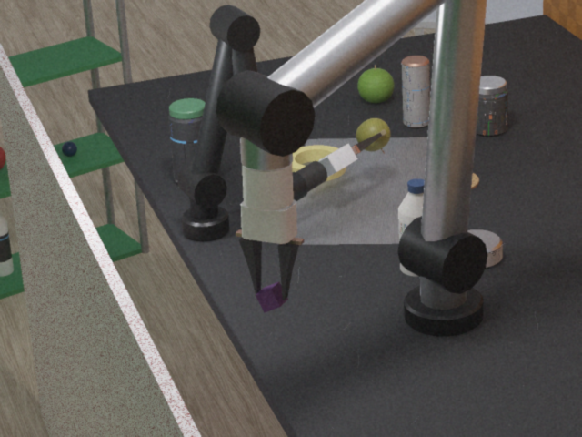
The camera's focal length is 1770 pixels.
1. How much is the distance from the can at [416, 91] to the jar at [492, 106]?
Options: 0.44 m | 0.26 m | 0.15 m | 0.09 m
0.15 m
2. Depth to the can at [416, 91], please.
Options: 3.39 m | 5.69 m | 2.02 m
3.39 m
3. Is it the case that point [343, 179] is closer to the camera than point [461, 330]?
Options: No | Yes
No
4. Which is closer to the camera if you compare the jar at [492, 106] and the cube at [271, 297]?
Options: the jar | the cube
the cube
5. Distance of point [194, 176] from the lens?
Options: 3.01 m | 1.82 m
3.01 m
6. Check the photo: how much farther is point [151, 0] than point [557, 303]?
Options: 3.81 m | 11.72 m | 6.68 m | 20.56 m
3.81 m
7. How far back from the lens is point [361, 126]?
Options: 1.87 m | 1.11 m | 3.16 m
3.16 m
